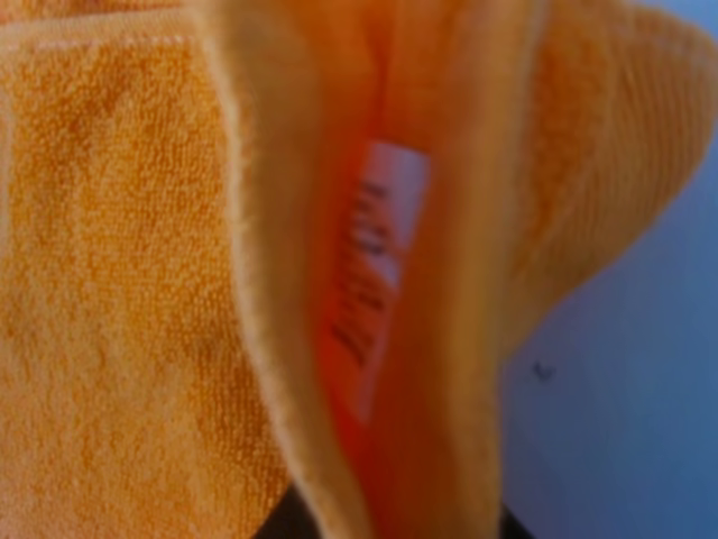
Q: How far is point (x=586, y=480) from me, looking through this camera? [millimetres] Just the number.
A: 117
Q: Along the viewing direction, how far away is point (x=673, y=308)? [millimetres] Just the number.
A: 110
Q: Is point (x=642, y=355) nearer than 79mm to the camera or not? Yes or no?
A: No.
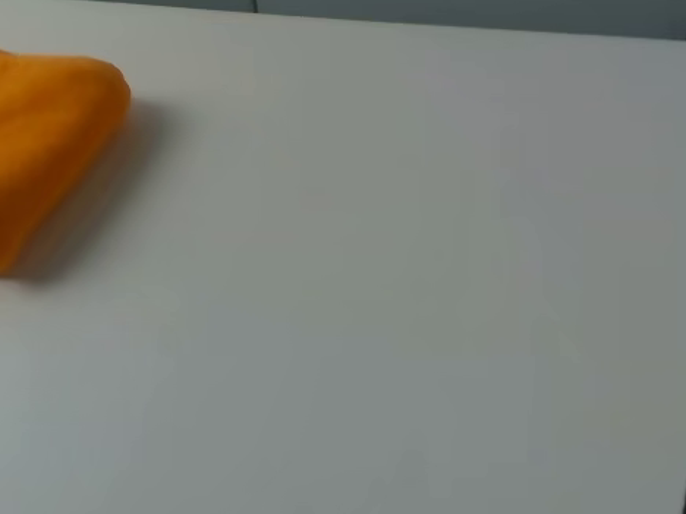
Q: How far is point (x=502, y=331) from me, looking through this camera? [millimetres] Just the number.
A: 498
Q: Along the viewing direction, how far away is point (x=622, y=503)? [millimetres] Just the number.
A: 436
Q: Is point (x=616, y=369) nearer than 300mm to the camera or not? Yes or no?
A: No.
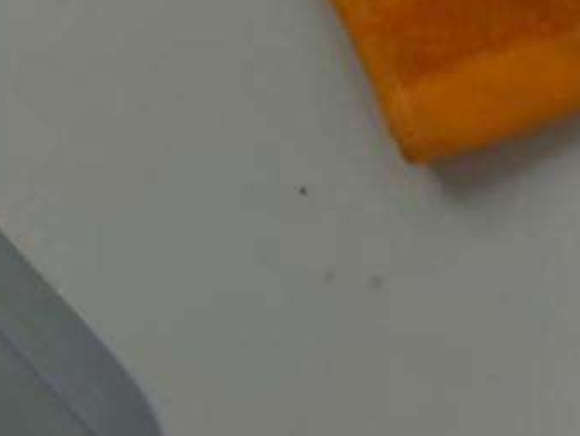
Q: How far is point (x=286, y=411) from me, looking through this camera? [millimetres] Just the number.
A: 262
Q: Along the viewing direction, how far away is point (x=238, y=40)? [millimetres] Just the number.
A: 252
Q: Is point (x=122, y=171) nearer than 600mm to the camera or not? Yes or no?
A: Yes.
